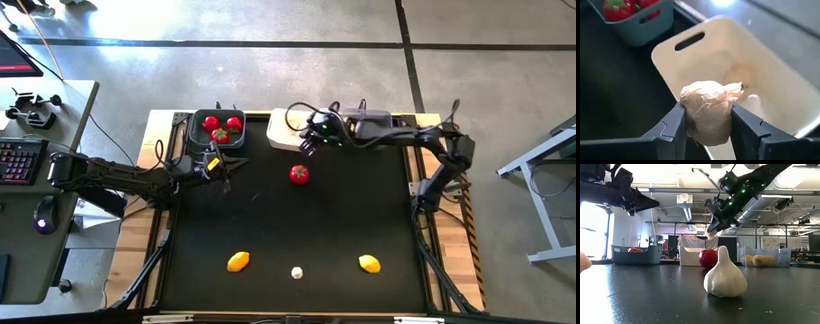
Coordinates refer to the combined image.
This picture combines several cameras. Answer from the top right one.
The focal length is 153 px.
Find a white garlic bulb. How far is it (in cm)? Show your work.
Position in the image: (707, 103)
Endpoints: (712, 80), (712, 145)
Size in pixels = 145 - 80 = 65 px
Real size ≈ 4.0 cm
Depth = focal length × real size / size in pixels = 153 × 4.0 / 65 = 9.4 cm
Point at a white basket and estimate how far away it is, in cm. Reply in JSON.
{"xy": [777, 82], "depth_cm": 20.8}
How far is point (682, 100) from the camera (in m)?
0.097
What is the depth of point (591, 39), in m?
0.346
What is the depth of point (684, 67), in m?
0.274
